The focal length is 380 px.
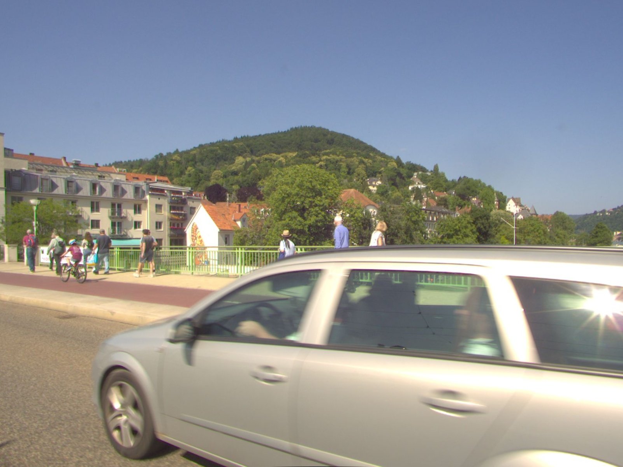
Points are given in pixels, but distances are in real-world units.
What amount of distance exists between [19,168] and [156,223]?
72.3ft

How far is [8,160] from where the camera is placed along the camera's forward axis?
60095mm

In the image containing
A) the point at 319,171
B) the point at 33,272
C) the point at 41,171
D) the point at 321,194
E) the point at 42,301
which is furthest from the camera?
the point at 41,171

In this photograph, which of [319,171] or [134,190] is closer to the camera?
[319,171]

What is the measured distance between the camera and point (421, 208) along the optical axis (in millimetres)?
65336

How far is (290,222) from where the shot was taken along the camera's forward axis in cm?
3451

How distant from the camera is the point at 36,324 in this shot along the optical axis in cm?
732

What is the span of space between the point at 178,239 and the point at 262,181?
103ft

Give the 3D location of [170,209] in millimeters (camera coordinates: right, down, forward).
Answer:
(-24248, -3944, 66379)

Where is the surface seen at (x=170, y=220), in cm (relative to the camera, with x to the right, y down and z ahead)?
(-2425, -224, 6635)

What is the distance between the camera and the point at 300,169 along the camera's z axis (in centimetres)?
3940

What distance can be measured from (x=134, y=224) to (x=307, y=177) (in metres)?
38.5

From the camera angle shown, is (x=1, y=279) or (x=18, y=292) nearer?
(x=18, y=292)

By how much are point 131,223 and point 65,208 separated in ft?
46.0

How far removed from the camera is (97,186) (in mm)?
58637

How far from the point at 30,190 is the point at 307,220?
40813mm

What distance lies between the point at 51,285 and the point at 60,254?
14.3 ft

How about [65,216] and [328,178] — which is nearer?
[328,178]

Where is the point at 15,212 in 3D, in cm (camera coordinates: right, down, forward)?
(-3886, -262, 5099)

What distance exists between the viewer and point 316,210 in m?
35.9

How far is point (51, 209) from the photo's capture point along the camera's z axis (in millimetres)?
44602

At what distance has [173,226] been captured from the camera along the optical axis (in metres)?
66.1

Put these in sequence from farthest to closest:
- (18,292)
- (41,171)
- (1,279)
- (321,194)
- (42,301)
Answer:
(41,171)
(321,194)
(1,279)
(18,292)
(42,301)
